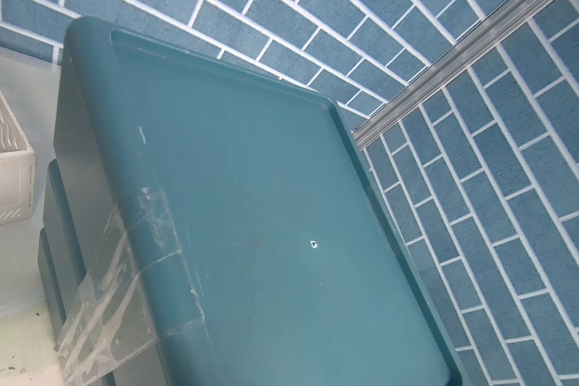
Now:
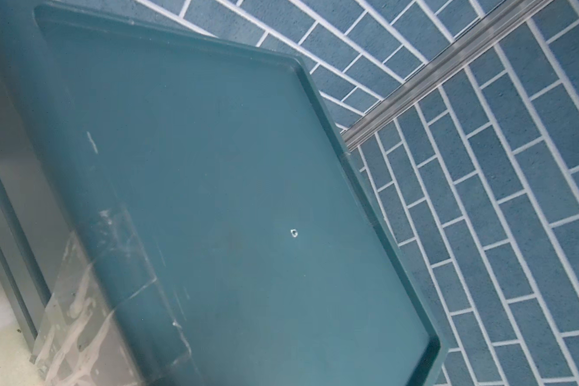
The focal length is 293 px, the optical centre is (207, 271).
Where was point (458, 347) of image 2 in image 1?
[470, 345]
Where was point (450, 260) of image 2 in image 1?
[459, 257]
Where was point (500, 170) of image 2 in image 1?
[507, 166]
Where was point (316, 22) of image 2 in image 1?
[318, 28]
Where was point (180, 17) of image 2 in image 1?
[188, 26]
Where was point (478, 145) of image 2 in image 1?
[483, 143]
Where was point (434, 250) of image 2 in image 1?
[442, 248]
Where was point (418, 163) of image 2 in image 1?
[423, 163]
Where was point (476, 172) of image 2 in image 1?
[483, 169]
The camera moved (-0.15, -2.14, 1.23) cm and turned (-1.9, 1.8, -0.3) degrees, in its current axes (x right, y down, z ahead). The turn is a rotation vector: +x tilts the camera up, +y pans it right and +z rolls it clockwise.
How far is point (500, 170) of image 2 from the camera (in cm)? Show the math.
In image 1: (507, 166)
Lens distortion: small, but non-square pixels can throw off triangulation
Depth: about 51.1 cm
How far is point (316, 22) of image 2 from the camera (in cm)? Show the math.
In image 1: (318, 28)
Lens distortion: small, but non-square pixels can throw off triangulation
Depth: about 42.3 cm
